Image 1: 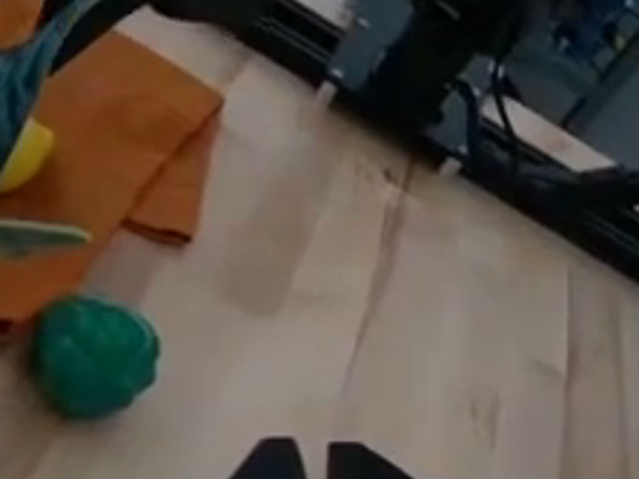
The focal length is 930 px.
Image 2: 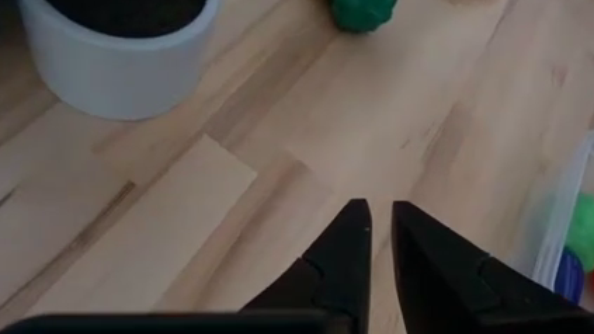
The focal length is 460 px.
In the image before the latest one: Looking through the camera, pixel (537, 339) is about 61 cm away.
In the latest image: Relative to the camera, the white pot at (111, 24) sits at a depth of 22 cm.
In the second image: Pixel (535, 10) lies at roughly 47 cm from the camera.
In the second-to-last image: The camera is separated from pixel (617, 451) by 56 cm.
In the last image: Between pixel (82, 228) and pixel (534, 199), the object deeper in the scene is pixel (534, 199).
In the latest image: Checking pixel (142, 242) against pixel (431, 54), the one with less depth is pixel (142, 242).
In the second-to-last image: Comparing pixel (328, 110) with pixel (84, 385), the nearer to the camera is pixel (84, 385).
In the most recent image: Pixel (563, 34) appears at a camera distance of 47 cm.
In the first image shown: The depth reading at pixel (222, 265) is 50 cm.
